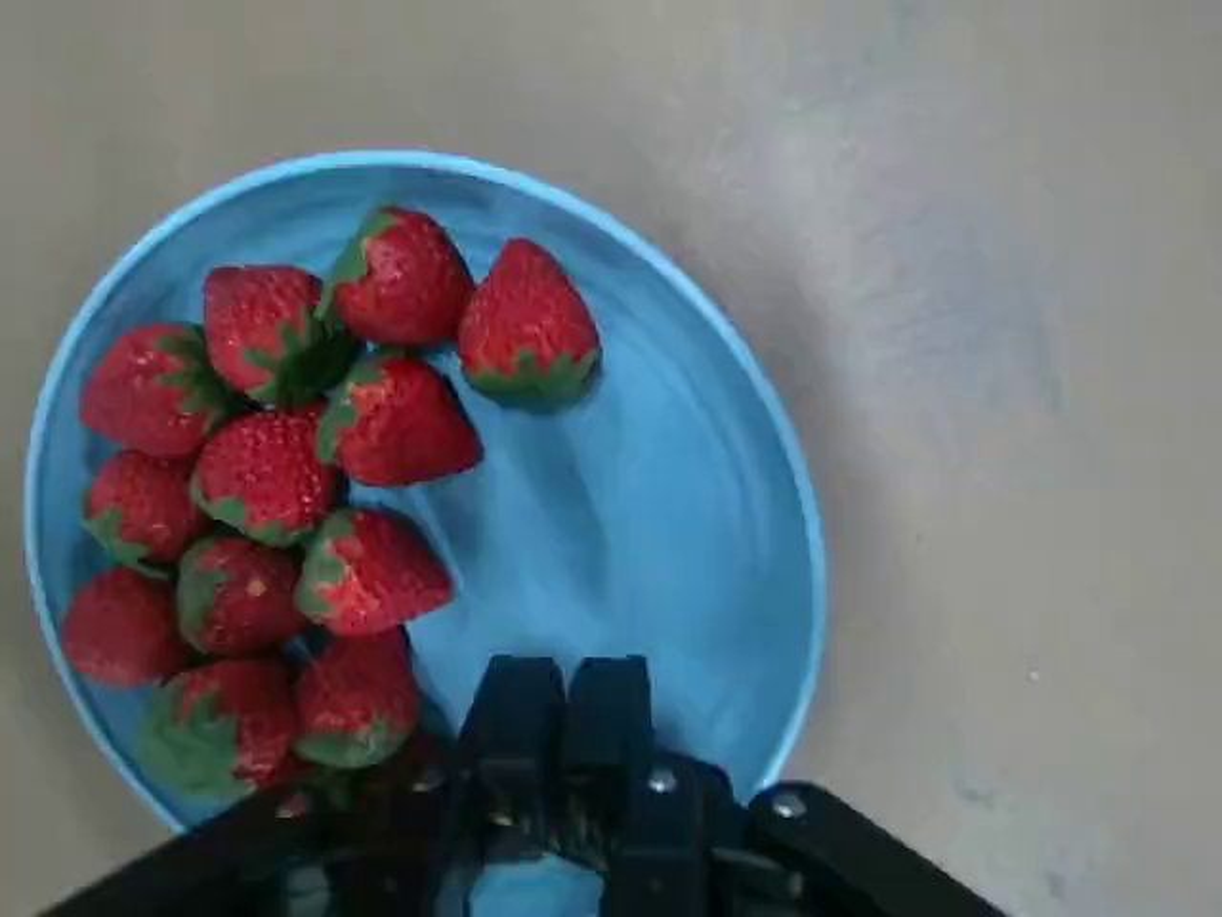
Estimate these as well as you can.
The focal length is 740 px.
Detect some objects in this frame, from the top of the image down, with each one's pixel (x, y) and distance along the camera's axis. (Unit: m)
1. red strawberry: [401, 279], 0.155 m
2. red strawberry: [526, 333], 0.155 m
3. red strawberry: [264, 337], 0.161 m
4. red strawberry: [153, 392], 0.167 m
5. red strawberry: [394, 419], 0.162 m
6. red strawberry: [262, 476], 0.168 m
7. red strawberry: [140, 509], 0.176 m
8. blue plate: [669, 514], 0.184 m
9. red strawberry: [365, 572], 0.169 m
10. red strawberry: [233, 595], 0.176 m
11. red strawberry: [119, 629], 0.181 m
12. red strawberry: [358, 702], 0.178 m
13. red strawberry: [224, 728], 0.160 m

